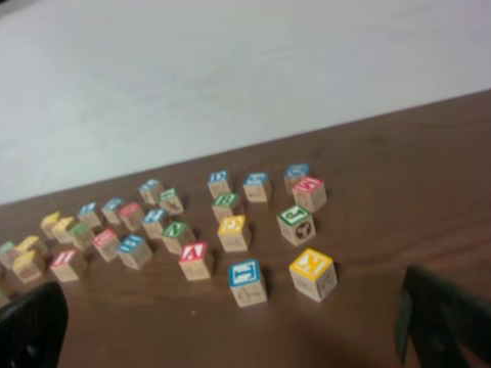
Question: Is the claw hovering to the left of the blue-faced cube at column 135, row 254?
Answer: No.

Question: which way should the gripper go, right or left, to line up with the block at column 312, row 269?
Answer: Right.

